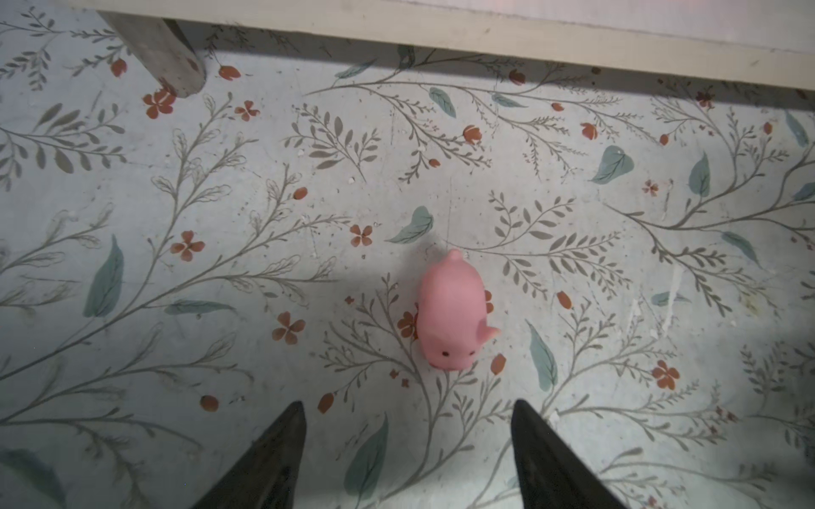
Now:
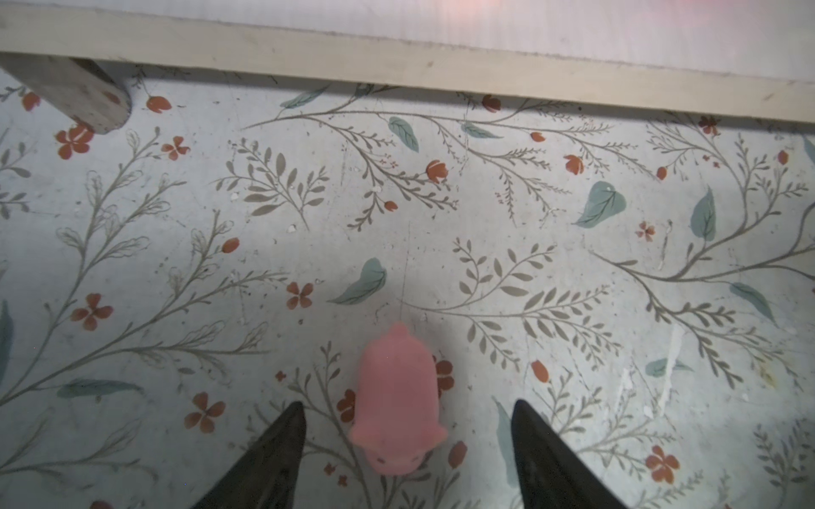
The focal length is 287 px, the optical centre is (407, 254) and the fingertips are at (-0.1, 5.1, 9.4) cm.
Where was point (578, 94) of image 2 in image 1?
[602, 60]
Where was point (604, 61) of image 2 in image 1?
[625, 30]
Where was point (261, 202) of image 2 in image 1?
[324, 158]
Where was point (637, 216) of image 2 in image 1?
[643, 175]
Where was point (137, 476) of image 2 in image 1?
[236, 377]
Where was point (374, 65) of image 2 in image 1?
[441, 31]
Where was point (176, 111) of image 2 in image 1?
[245, 79]
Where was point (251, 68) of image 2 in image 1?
[338, 32]
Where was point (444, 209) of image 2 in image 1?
[480, 166]
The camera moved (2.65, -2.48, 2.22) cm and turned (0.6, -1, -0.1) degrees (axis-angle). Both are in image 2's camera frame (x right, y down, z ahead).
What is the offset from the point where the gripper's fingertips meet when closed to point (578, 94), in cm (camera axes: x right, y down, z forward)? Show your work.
Match in image 1: (602, 60)
Lens distortion: small, but non-square pixels can throw off triangulation
Depth by eye: about 10.1 cm
Right of the camera: about 6.0 cm
Down from the camera: about -5.3 cm
Offset = (right, down, depth) - fingertips = (6.0, -5.3, 10.1) - (-0.1, 5.1, 9.4) = (6.1, -10.4, 0.7) cm
Would closing now pinch that exact spot? no
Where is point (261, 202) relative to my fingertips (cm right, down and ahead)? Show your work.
Match in image 1: (324, 158)
Lens distortion: small
Without the rotation = (324, 158) rotated by (-0.6, 1, 0.1) degrees = (330, 162)
Parallax in x = 330 - 261 = 69 px
Pixels from centre = 330 - 407 = -77 px
Depth = (focal length * move right - pixels from centre * move ahead) / parallax = (287 * 2.65 - (-77) * 2.22) / 69 = (760.55 - (-170.94)) / 69 = 931.49 / 69 = 13.5 cm
Right of the camera = (x - centre x) * depth / focal length = (261 - 407) * 13.5 / 287 = -6.9 cm
Down from the camera = (y - centre y) * depth / focal length = (202 - 254) * 13.5 / 287 = -2.4 cm
Offset = (right, down, depth) - fingertips = (-6.9, -2.4, 13.5) - (-0.1, 5.1, 9.4) = (-6.8, -7.5, 4.1) cm
Would closing now pinch that exact spot? no
